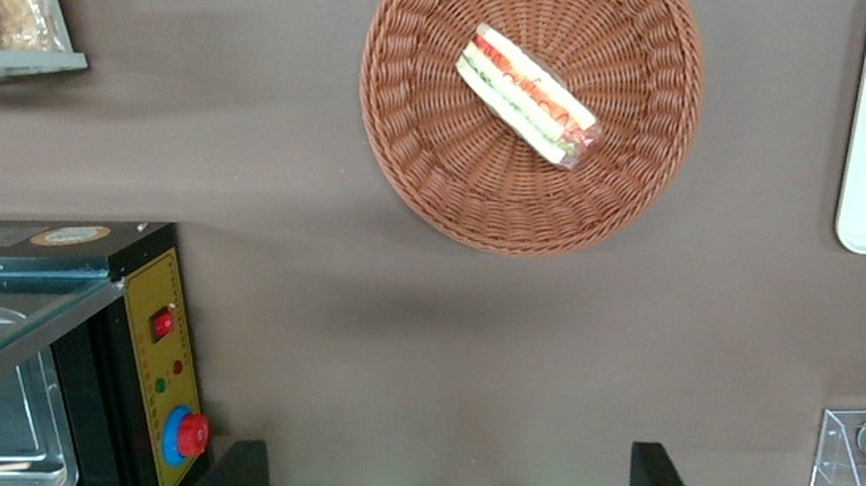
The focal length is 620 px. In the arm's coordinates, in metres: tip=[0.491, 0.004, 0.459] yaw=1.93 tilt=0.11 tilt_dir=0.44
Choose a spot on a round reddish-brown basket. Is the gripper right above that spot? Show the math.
Round reddish-brown basket: at (417, 169)
Where the gripper would land: (479, 181)
Offset right in the picture: about -0.057 m
Offset up in the picture: about 0.016 m
Picture right, in the arm's axes = (cos(yaw), sin(yaw)) = (cos(1.93), sin(1.93)) = (-0.352, 0.936)
Picture up, in the arm's axes = (-sin(yaw), cos(yaw)) = (-0.936, -0.352)
Move = offset right * picture right + offset up * picture up = -0.057 * (-0.352, 0.936) + 0.016 * (-0.936, -0.352) = (0.005, -0.059) m
New position = tip + move = (0.491, 0.004) + (0.005, -0.059) = (0.496, -0.055) m
Length of the move = sqrt(0.005^2 + (-0.059)^2) = 0.059 m
Lined up (within 0.02 m)? 0.059 >= 0.02, so no
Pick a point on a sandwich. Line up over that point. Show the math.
Sandwich: at (528, 96)
Where the gripper would land: (479, 181)
Offset right in the picture: about 0.041 m
Offset up in the picture: about 0.081 m
Picture right, in the arm's axes = (cos(yaw), sin(yaw)) = (cos(1.93), sin(1.93)) = (-0.352, 0.936)
Picture up, in the arm's axes = (-sin(yaw), cos(yaw)) = (-0.936, -0.352)
Move = offset right * picture right + offset up * picture up = 0.041 * (-0.352, 0.936) + 0.081 * (-0.936, -0.352) = (-0.090, 0.010) m
New position = tip + move = (0.491, 0.004) + (-0.090, 0.010) = (0.401, 0.014) m
Length of the move = sqrt((-0.090)^2 + 0.010^2) = 0.091 m
Lined up before moving (within 0.02 m)? 0.091 >= 0.02, so no
